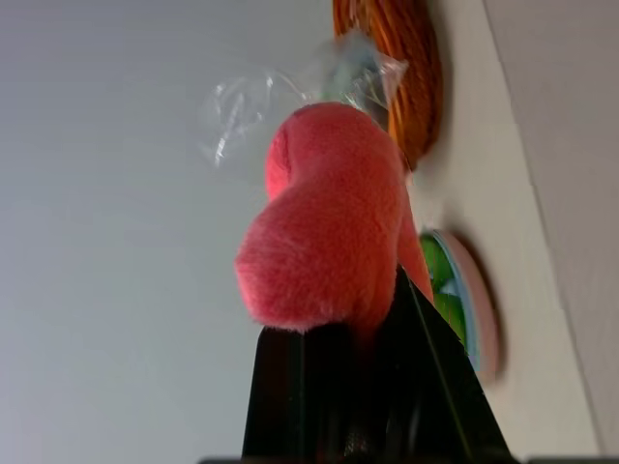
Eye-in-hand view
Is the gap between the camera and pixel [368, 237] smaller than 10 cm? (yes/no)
Yes

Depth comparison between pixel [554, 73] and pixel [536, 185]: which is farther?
Pixel [536, 185]

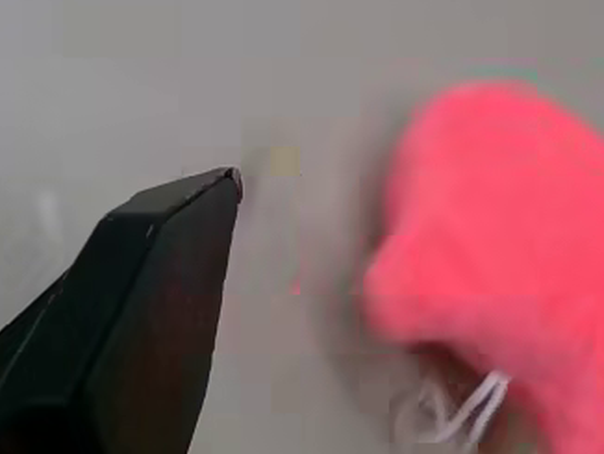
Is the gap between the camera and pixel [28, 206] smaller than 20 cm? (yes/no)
Yes

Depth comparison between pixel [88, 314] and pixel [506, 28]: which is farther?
Pixel [506, 28]

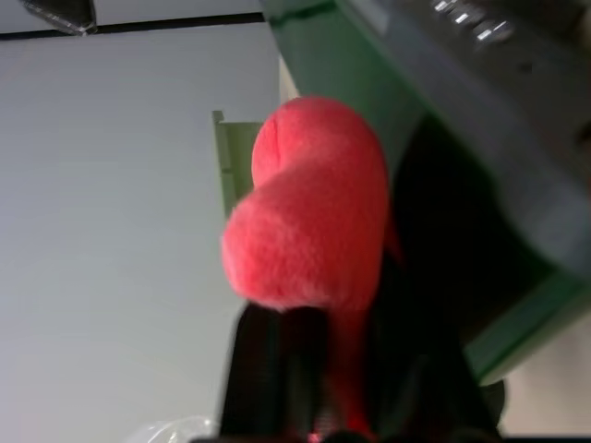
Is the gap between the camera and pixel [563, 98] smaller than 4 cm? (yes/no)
No

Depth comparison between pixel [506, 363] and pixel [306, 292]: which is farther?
Pixel [506, 363]

